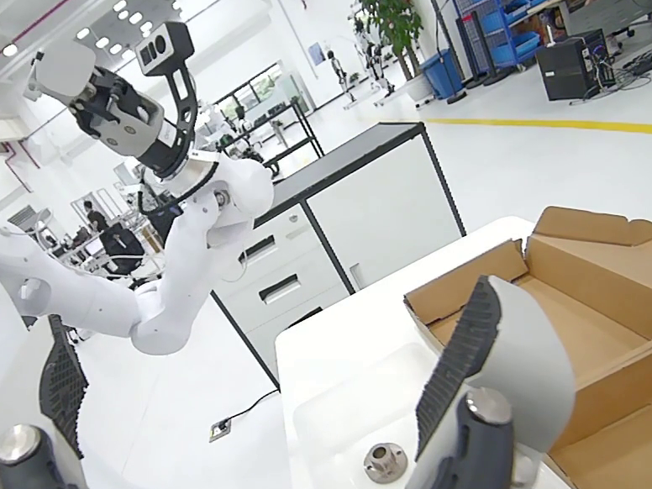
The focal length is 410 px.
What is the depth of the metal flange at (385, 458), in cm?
48.0
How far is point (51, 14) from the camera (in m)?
5.53
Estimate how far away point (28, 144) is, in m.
5.97
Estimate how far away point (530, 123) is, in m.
3.13
